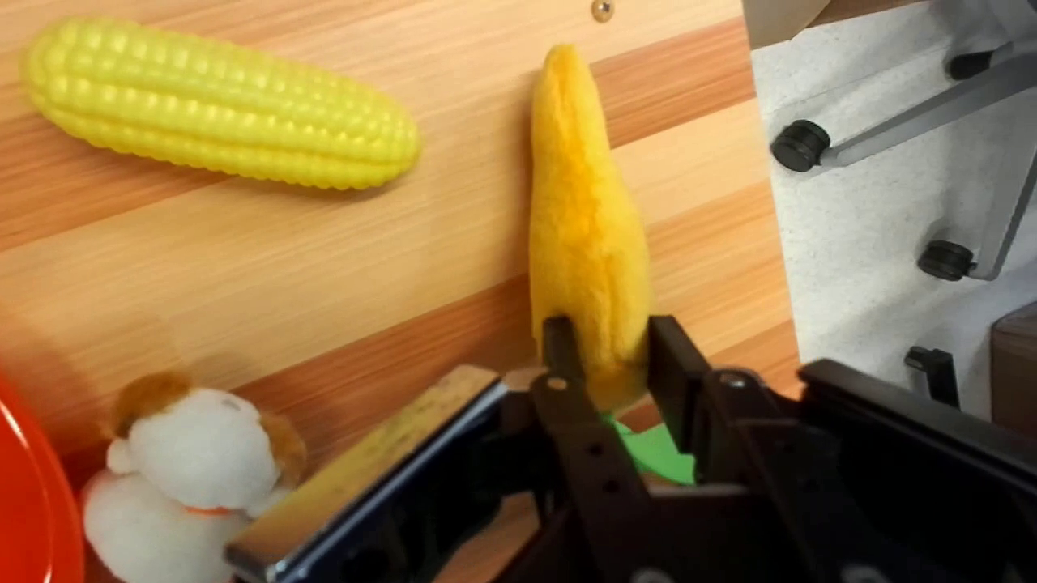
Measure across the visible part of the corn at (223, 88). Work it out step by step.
Physical size ≈ 3.1 cm
Endpoints: (207, 169), (233, 45)
Size in pixels = √((233 - 207)² + (169 - 45)²) = 127 px
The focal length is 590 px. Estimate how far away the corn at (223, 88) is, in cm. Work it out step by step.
Distance from the camera = focal length × physical size / size in pixels = 590 × 3.1 / 127 = 14.4 cm
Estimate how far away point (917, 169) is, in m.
0.937
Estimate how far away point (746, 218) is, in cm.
22.4
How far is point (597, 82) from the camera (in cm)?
19.6
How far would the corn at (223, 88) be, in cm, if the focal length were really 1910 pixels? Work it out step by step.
Distance from the camera = focal length × physical size / size in pixels = 1910 × 3.1 / 127 = 46.6 cm
